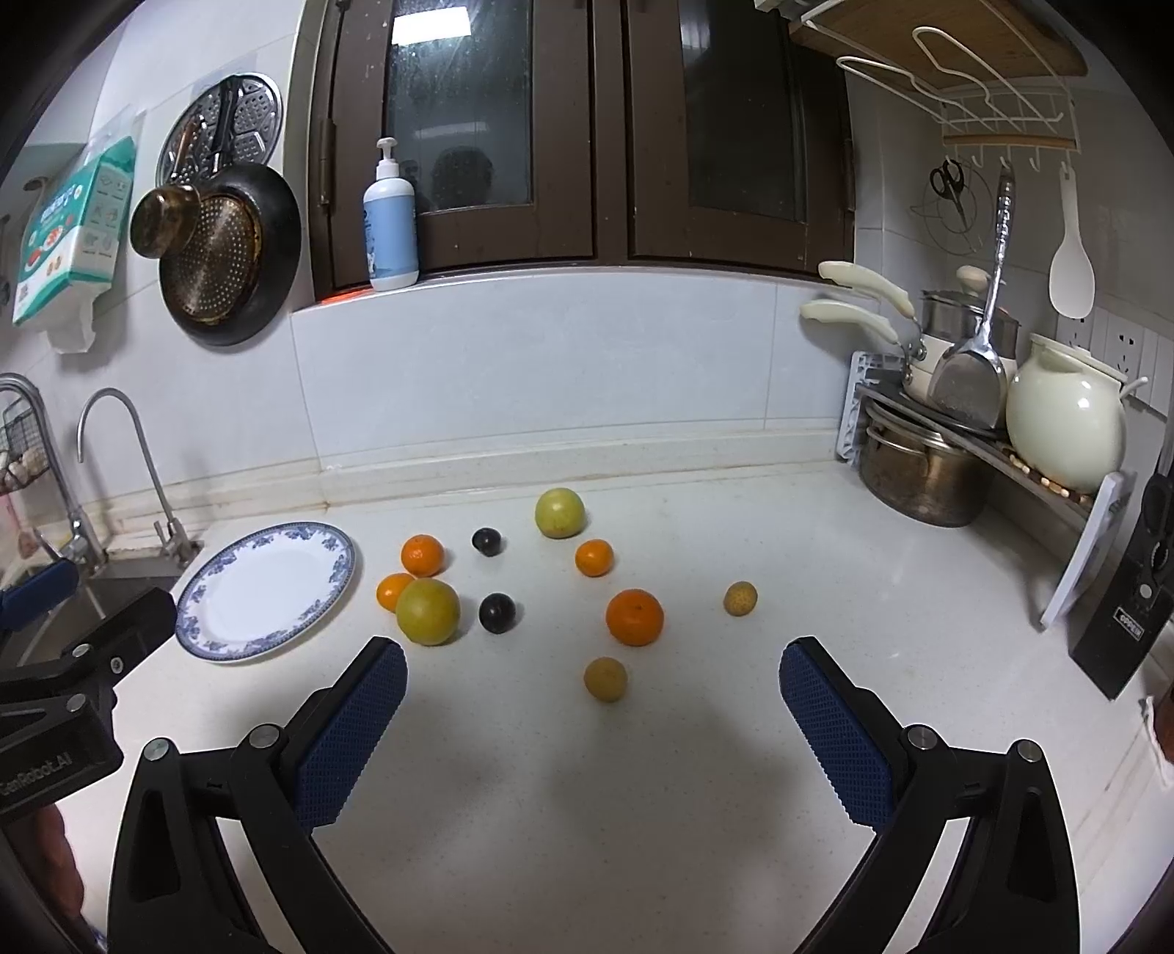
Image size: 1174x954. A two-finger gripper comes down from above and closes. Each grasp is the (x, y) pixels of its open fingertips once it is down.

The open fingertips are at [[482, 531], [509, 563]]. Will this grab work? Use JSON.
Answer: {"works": true}

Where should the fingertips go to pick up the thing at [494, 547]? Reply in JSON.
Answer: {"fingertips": [[464, 547], [505, 555]]}

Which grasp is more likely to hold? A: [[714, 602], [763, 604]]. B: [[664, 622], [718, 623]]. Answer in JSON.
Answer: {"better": "A", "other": "misses"}

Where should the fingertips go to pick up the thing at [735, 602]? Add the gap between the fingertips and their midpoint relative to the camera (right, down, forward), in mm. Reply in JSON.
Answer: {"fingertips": [[711, 599], [767, 611]], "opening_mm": 46, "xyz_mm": [117, 78, 341]}

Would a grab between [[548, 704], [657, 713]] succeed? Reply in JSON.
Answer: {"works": false, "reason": "misses"}

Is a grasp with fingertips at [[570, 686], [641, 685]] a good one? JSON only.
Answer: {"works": true}

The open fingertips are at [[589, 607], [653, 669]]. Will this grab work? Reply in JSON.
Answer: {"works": true}

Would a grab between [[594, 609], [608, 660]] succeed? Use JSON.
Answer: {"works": false, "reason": "slips"}

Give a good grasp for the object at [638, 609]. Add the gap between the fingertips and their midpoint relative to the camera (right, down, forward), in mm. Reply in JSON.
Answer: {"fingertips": [[592, 611], [680, 647]], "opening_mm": 74, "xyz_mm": [31, 89, 320]}

